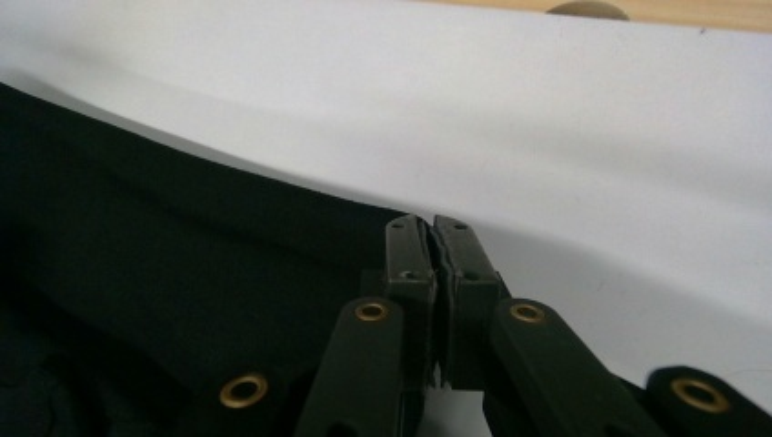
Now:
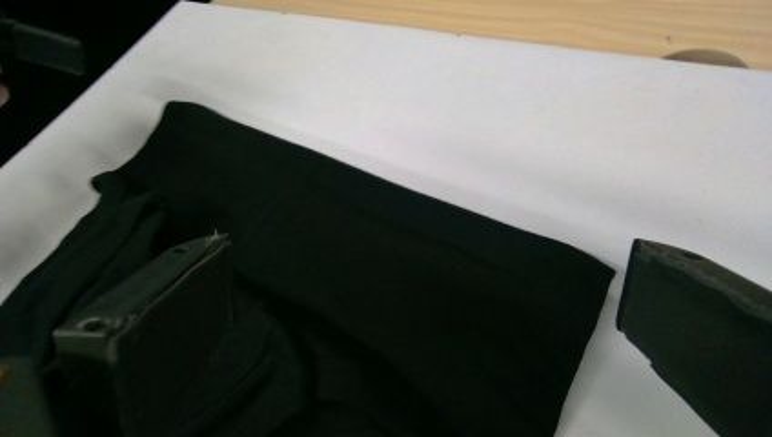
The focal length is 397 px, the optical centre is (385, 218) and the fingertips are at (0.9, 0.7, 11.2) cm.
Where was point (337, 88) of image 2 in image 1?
[192, 64]
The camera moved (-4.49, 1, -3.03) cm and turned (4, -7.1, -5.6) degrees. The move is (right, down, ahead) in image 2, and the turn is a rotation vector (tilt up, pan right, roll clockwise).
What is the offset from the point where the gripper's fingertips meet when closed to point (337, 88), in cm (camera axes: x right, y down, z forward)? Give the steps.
In image 1: (192, 64)
Lens distortion: small
Corrected for the turn = (192, 64) rotated by (-4, 7.1, 5.6) degrees = (267, 87)
Parallax in x = 267 - 337 = -70 px
Pixels from centre = 267 - 385 = -118 px
Depth = (focal length · move right - pixels from centre · move ahead) / parallax = (397 · (-4.49) - (-118) · (-3.03)) / (-70) = (-1782.53 - 357.54) / (-70) = -2140.07 / (-70) = 30.6 cm
Right of the camera = (x - centre x) · depth / focal length = (337 - 385) · 30.6 / 397 = -3.7 cm
Down from the camera = (y - centre y) · depth / focal length = (88 - 218) · 30.6 / 397 = -10.0 cm
Offset = (right, down, depth) - fingertips = (-3.7, -10.0, 30.6) - (0.9, 0.7, 11.2) = (-4.6, -10.7, 19.4) cm
Would the fingertips close on that exact spot? no
